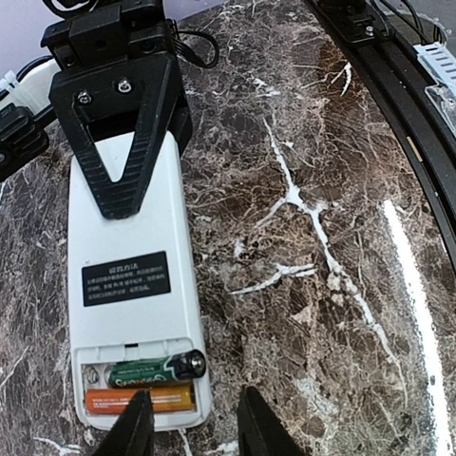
To point right at the remote control at (130, 237), I need to shift 2.6 centimeters left and 3.1 centimeters up.
Only counting the approach direction, the remote control at (130, 237) is forward of the fingertip plane by 5.4 centimeters.
